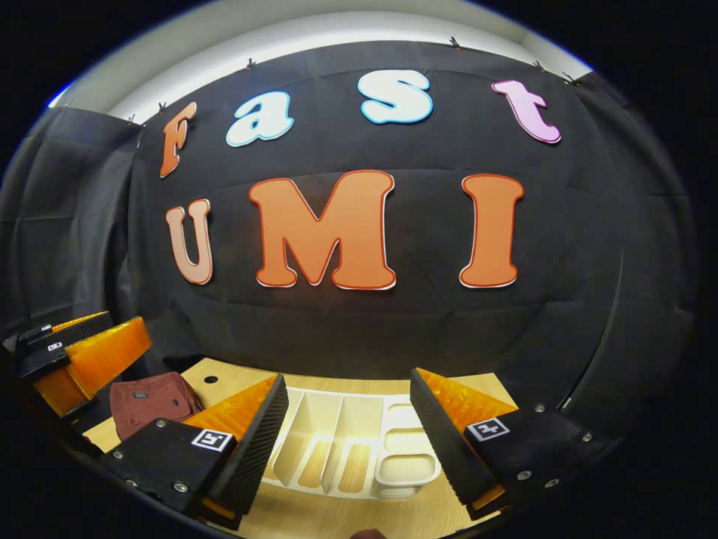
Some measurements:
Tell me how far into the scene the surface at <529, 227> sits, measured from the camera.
Somewhere near 49.1 centimetres.

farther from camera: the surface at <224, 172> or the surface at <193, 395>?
The surface at <224, 172> sits farther back.

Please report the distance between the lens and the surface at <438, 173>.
About 49.6 centimetres from the camera.

